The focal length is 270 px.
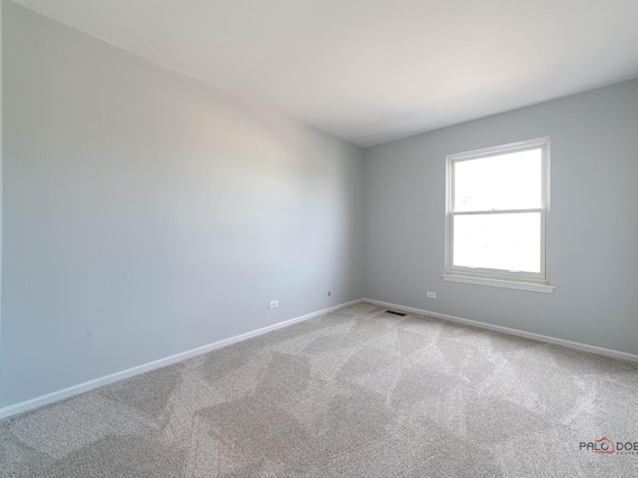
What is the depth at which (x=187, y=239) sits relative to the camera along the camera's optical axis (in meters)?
2.70

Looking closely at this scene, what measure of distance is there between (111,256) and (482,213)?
162 inches

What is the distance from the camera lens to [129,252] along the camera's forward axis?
2355 millimetres

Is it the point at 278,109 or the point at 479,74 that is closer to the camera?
the point at 479,74

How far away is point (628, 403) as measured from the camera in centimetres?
187

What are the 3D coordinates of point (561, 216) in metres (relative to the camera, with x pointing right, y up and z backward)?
(2.67, 0.25, -2.89)

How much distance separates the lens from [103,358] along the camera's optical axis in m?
2.23

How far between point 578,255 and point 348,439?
9.94ft

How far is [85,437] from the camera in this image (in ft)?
5.47

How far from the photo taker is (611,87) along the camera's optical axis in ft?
8.51

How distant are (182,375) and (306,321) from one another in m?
1.71

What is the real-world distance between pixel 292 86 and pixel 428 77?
4.49ft

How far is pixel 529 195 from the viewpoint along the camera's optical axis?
3.18 metres

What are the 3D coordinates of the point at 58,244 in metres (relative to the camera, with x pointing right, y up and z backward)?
(-1.88, -0.04, -2.04)

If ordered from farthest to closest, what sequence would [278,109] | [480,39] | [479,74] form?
[278,109], [479,74], [480,39]

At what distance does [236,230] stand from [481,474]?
277 cm

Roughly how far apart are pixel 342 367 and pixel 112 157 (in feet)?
8.67

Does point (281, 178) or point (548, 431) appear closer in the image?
point (548, 431)

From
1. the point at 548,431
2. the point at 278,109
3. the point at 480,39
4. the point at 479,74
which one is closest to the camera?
the point at 548,431

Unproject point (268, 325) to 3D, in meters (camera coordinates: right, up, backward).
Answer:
(-0.62, -1.07, -3.39)

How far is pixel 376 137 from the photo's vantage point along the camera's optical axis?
4.28m

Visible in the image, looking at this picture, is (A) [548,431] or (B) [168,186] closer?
(A) [548,431]

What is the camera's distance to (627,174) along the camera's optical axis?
2512 millimetres
